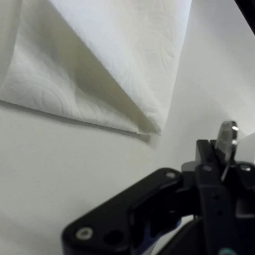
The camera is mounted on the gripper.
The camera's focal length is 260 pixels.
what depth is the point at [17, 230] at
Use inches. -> 7.1in
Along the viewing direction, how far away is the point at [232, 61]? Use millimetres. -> 332mm
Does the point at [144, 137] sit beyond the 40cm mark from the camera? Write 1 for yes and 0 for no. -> 0
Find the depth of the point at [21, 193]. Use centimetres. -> 18.3cm
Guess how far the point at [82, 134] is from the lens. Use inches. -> 8.2in
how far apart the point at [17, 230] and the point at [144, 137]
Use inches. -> 4.8in
